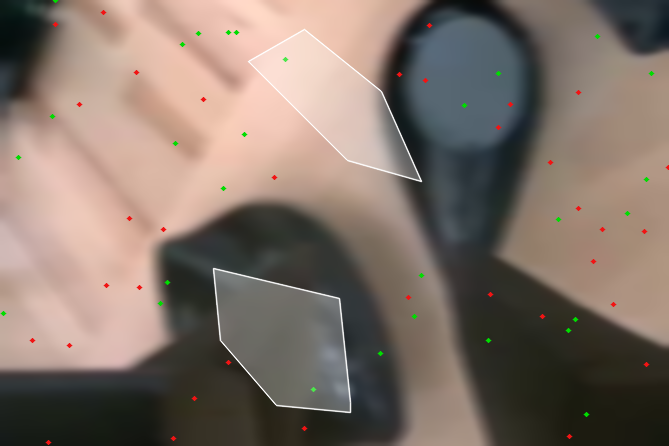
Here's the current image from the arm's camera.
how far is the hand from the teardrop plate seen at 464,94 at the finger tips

around 7.2 cm

